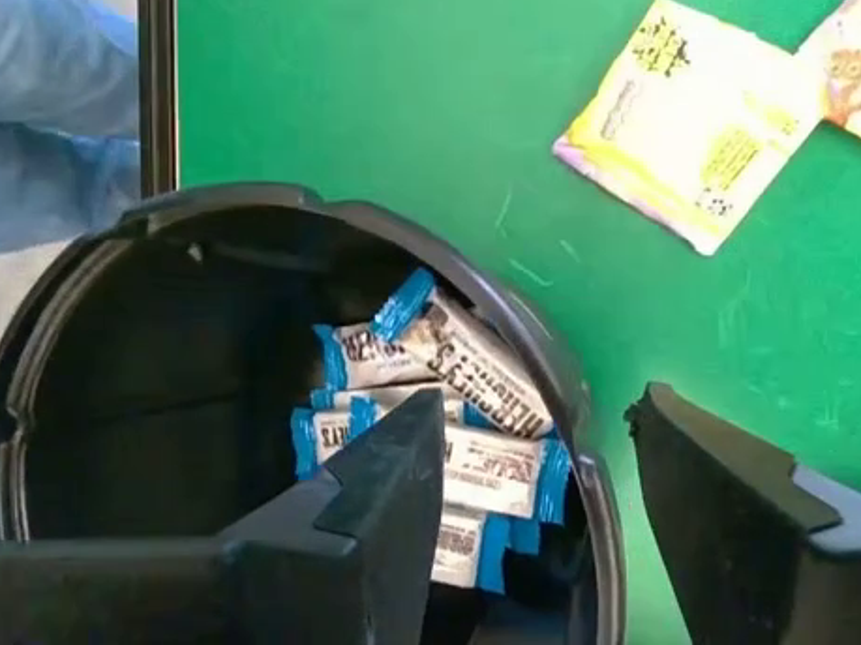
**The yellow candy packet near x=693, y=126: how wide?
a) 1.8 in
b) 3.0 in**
b) 3.0 in

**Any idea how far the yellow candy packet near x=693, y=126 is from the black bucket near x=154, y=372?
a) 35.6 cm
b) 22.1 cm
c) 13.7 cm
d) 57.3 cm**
b) 22.1 cm

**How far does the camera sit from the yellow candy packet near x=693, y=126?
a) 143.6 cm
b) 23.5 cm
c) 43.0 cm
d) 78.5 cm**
b) 23.5 cm

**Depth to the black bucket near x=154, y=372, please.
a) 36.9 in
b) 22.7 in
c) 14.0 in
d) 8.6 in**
d) 8.6 in

